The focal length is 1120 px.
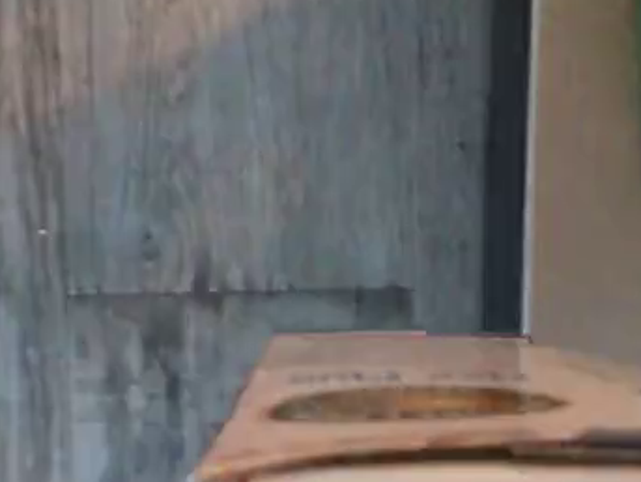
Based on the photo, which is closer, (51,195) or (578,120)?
(578,120)

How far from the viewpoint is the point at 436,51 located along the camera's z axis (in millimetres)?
433

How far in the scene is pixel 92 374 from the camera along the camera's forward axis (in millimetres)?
425

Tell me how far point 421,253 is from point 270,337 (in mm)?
66

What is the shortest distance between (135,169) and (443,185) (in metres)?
0.12

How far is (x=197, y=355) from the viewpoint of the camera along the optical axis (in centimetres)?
42.7

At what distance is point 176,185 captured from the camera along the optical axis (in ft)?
1.40

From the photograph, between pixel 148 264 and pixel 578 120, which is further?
pixel 148 264

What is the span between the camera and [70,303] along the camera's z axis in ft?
1.39

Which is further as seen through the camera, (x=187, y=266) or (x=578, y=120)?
(x=187, y=266)

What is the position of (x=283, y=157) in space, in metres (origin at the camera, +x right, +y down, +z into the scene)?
(-0.014, -0.031, 0.429)

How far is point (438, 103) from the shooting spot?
43.3 centimetres

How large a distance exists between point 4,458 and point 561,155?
0.768 feet

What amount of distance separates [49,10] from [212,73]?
0.214 feet

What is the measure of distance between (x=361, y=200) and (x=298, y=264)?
34 millimetres

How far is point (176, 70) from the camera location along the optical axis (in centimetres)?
42.7

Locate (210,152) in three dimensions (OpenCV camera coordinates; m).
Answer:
(-0.042, -0.034, 0.428)

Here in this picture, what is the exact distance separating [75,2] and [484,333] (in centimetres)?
19.9

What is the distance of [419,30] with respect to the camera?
433 millimetres

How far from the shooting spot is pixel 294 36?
0.43 m

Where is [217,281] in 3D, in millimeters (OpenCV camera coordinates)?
(-39, 15, 428)
